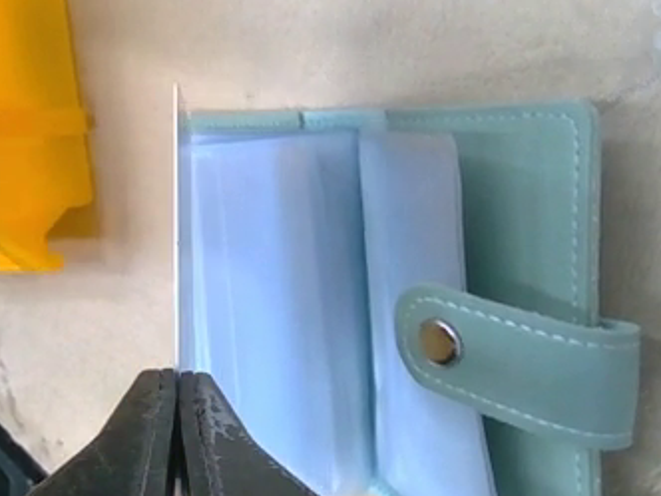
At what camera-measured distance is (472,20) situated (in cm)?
20.3

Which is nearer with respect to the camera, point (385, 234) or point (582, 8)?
point (582, 8)

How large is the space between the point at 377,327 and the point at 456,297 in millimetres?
37

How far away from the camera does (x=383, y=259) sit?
0.217 metres

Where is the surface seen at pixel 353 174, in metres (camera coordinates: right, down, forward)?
(0.005, -0.019, 0.229)

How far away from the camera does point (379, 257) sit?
21.8 centimetres

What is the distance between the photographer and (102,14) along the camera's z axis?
1.045ft

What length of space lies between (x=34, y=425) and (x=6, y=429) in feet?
0.133

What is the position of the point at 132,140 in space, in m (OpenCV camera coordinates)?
(-0.075, -0.040, 0.316)

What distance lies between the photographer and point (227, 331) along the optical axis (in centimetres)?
26.0

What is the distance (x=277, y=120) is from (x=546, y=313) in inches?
3.98

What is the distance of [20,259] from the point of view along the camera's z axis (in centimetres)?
31.6

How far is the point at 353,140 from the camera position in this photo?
0.744 ft

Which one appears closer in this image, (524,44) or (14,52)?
(524,44)

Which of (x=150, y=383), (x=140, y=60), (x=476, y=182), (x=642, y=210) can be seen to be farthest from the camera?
(x=140, y=60)

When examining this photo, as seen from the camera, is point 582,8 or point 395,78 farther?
point 395,78

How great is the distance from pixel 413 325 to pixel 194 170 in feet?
0.329

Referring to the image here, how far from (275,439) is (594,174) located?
11.9 cm

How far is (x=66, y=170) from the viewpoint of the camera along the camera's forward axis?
33.0 cm

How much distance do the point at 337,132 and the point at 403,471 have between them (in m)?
0.089

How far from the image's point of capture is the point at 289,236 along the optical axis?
23.9cm

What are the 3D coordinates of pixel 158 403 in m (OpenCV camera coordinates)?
(-0.024, 0.021, 0.117)

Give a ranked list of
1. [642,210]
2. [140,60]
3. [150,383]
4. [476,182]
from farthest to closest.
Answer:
[140,60], [476,182], [642,210], [150,383]
